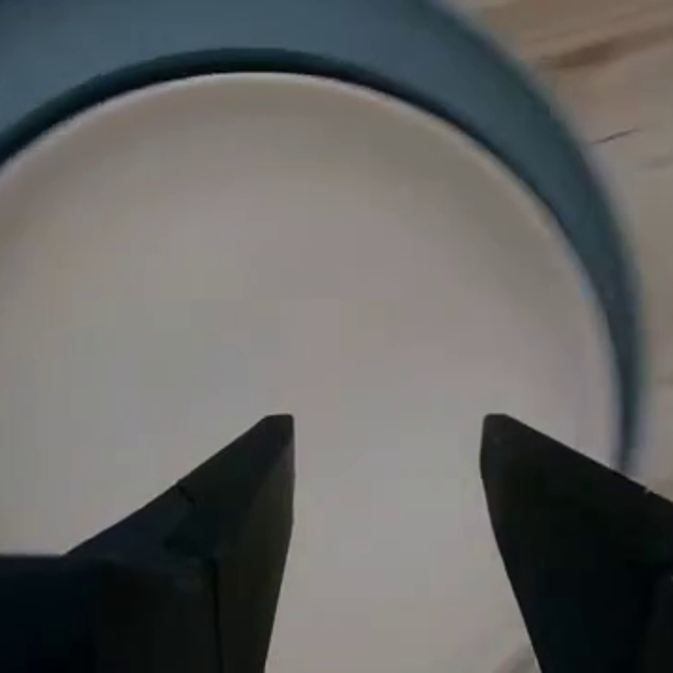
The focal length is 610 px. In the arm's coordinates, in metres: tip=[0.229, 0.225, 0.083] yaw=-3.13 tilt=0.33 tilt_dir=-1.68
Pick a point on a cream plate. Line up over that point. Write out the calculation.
Cream plate: pixel (247, 281)
Where the gripper would land: (366, 397)
Offset right in the image ≈ -0.037 m
Offset up in the image ≈ 0.036 m
Image right, in the arm's axes = (cos(yaw), sin(yaw)) = (cos(-3.13), sin(-3.13)) = (-1.000, -0.012)
Image up, in the arm's axes = (-sin(yaw), cos(yaw)) = (0.012, -1.000)
Move = offset right × image right + offset up × image up = -0.037 × (-1.000, -0.012) + 0.036 × (0.012, -1.000) = (0.037, -0.036) m
Target = tip + move = (0.229, 0.225) + (0.037, -0.036) = (0.266, 0.189) m
Length of the move = √(0.037² + (-0.036)²) = 0.052 m
Lined up before the move (within 0.02 m)? 0.052 ≥ 0.02, so no
